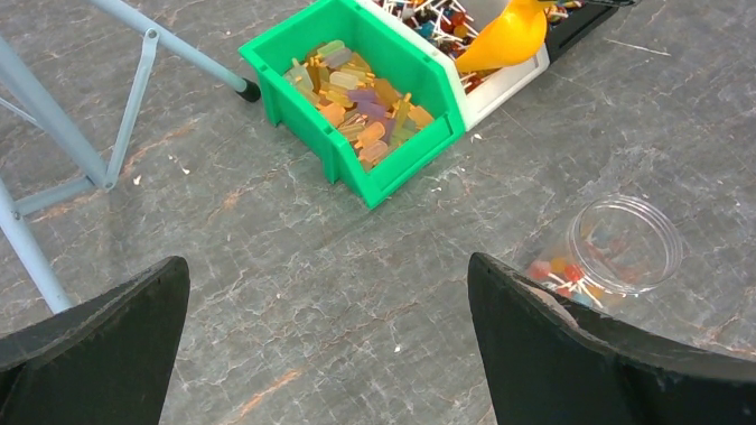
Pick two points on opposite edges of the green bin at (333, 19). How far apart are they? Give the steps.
Actual size ≈ 18.3 cm
Opposite edges: (283, 22), (425, 164)
Size in the image = √((425 − 283)² + (164 − 22)²) = 201 px
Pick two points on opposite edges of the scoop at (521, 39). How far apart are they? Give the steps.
Actual size ≈ 4.3 cm
Opposite edges: (497, 17), (536, 53)
Size in the image = √((536 − 497)² + (53 − 17)²) = 53 px
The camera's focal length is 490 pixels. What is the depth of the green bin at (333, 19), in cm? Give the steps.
Distance = focal length × actual size / size in the image = 490 × 18.3 / 201 = 44.6 cm
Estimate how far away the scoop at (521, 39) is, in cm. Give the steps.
Distance = focal length × actual size / size in the image = 490 × 4.3 / 53 = 39.8 cm
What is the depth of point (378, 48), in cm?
45.7
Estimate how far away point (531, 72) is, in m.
0.469
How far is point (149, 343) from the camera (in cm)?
11.5
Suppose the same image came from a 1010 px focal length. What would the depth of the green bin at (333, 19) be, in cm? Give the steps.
Distance = focal length × actual size / size in the image = 1010 × 18.3 / 201 = 92.0 cm
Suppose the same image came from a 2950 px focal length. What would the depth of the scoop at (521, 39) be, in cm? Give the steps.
Distance = focal length × actual size / size in the image = 2950 × 4.3 / 53 = 239.3 cm
